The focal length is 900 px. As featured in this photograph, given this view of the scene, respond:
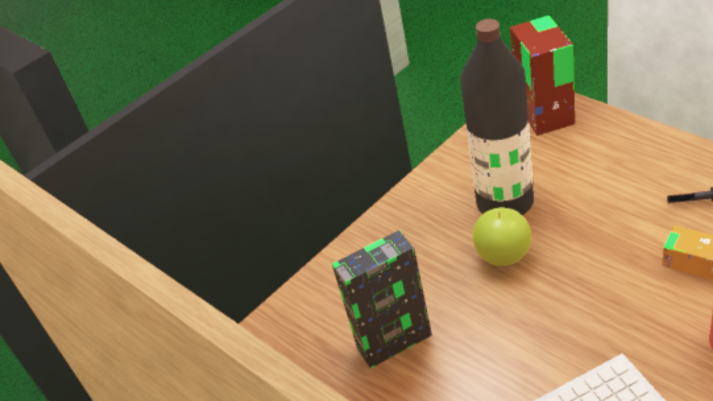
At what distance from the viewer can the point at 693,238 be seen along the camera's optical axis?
1183 millimetres

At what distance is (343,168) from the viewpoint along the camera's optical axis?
187.3 centimetres

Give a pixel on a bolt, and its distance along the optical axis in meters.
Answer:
(699, 195), 1.269 meters

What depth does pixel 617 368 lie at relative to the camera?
108.3cm

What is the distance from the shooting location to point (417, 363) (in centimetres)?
116.7

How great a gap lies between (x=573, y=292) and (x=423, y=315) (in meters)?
0.213

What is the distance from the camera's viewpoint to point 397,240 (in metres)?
1.095

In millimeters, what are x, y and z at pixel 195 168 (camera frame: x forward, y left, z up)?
(1576, 280, 56)

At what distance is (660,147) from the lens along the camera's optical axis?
138.1 cm

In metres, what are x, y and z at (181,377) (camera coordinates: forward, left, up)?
(0.702, 0.136, -0.138)

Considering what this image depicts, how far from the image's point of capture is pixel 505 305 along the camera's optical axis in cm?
121.0

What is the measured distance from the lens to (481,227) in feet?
4.037
